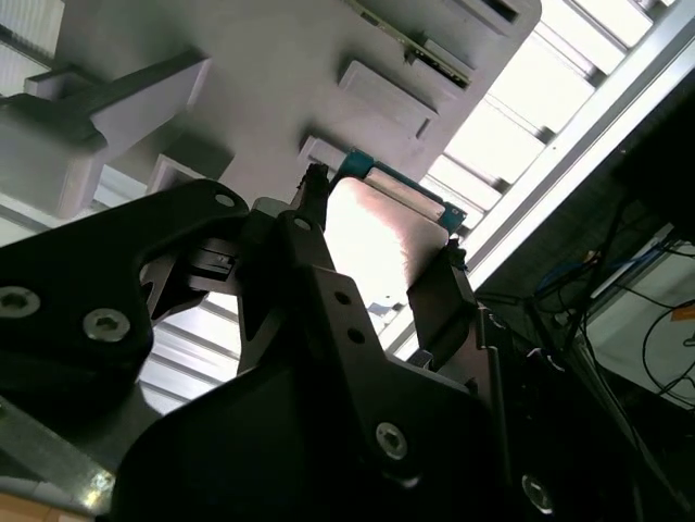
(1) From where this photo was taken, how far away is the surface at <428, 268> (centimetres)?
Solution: 15cm
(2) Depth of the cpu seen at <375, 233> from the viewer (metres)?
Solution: 0.15m
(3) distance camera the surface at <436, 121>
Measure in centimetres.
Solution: 24cm
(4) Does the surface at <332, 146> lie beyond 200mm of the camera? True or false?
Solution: true
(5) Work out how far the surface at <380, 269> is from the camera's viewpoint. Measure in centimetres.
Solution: 16cm
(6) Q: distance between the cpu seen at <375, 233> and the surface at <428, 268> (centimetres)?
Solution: 2cm
